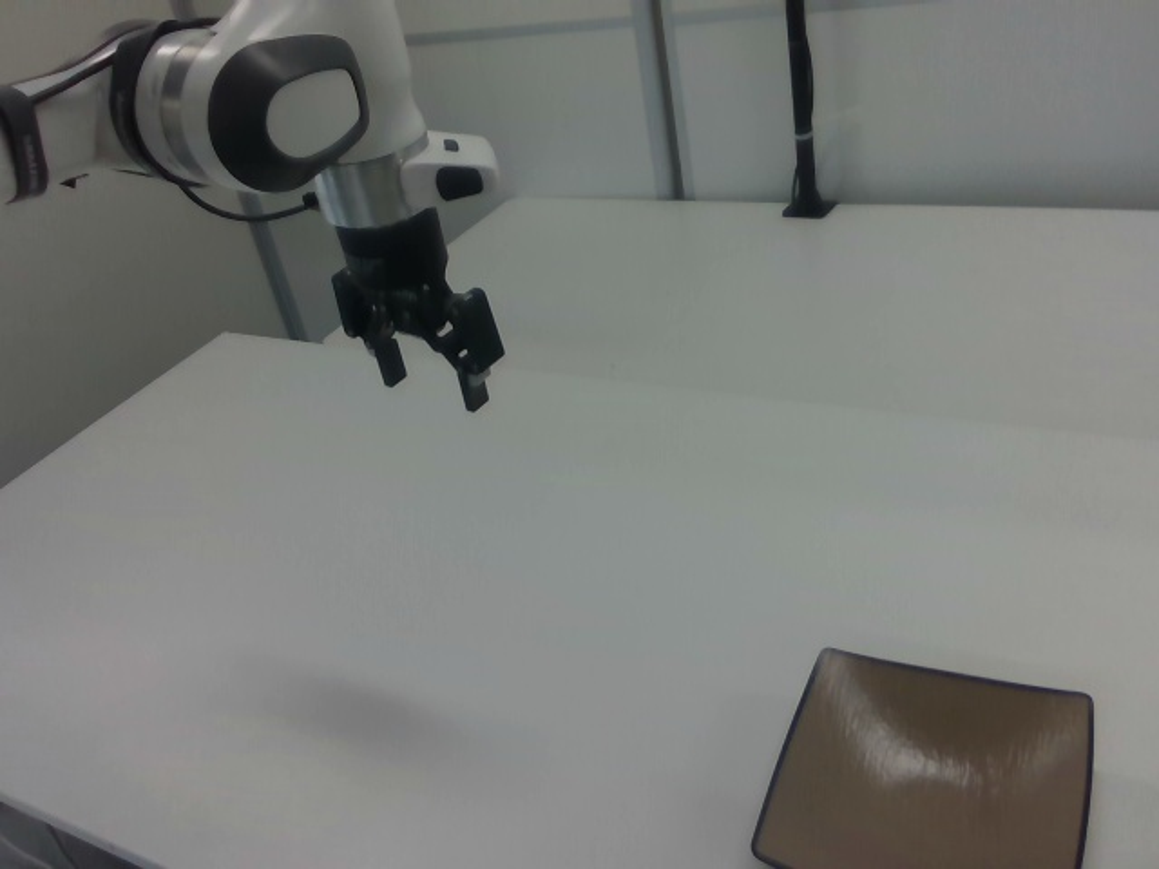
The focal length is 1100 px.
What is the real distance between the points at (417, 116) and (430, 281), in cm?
11.8
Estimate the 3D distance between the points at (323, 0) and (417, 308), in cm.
23.4
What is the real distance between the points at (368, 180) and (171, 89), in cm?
14.0
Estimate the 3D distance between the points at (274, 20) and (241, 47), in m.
0.030
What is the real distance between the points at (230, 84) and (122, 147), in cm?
11.4
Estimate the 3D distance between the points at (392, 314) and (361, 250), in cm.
7.6
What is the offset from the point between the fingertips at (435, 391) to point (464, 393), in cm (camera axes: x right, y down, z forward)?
2.8, 0.3, -4.3
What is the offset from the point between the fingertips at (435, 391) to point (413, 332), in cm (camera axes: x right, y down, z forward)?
-1.0, -4.5, -4.9
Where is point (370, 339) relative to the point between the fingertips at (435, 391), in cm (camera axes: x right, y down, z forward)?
-5.2, -4.2, -1.0
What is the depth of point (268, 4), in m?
0.667
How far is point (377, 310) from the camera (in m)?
0.851
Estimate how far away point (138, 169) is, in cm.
72.1
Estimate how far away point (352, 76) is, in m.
0.687
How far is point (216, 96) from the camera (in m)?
0.639
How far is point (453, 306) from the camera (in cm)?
80.4
